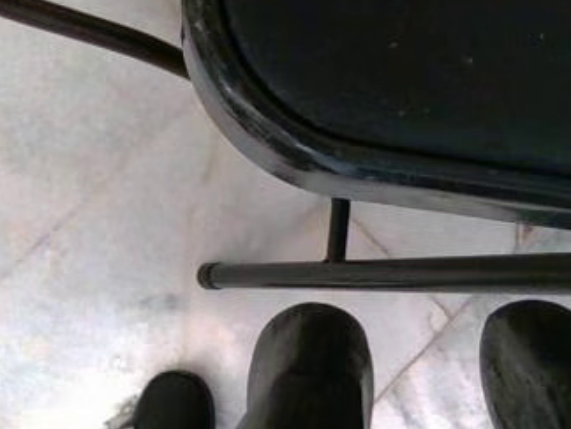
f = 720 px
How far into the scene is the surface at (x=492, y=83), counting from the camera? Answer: 11.3 inches
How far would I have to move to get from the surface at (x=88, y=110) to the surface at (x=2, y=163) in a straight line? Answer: 3.5 inches
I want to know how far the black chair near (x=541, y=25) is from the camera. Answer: 11.4 inches
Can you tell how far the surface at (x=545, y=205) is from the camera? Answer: 11.3 inches
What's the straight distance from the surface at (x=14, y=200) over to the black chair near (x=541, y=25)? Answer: 19.8 inches
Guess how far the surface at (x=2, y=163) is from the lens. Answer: 25.8 inches
